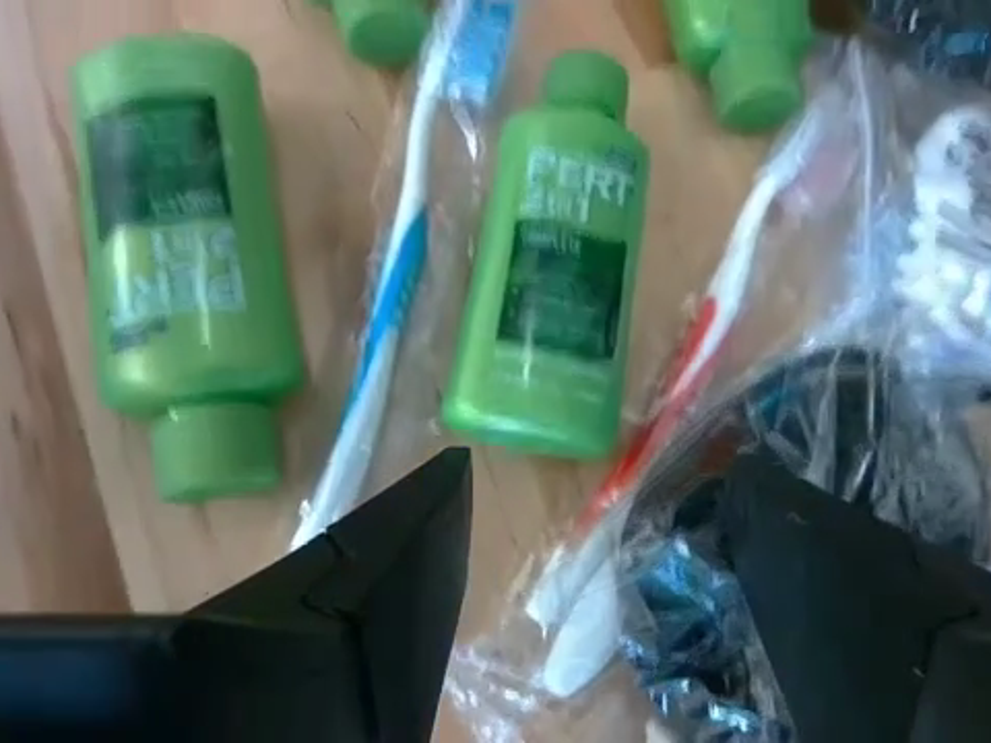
Wiping the photo from its left edge toward its right edge, which gets reached sooner, the blue toothbrush packet at (395, 310) or the bagged toothbrush at (653, 444)?
Answer:
The blue toothbrush packet
If we want the bagged toothbrush at (653, 444) and the blue toothbrush packet at (395, 310) less likely to touch, which way should the blue toothbrush packet at (395, 310) be nudged sideways in the picture, right or left?
Answer:
Left
If a horizontal line sweeps up the photo from its bottom edge, which would it touch first, the blue toothbrush packet at (395, 310) or the bagged toothbrush at (653, 444)?
Answer:
The bagged toothbrush
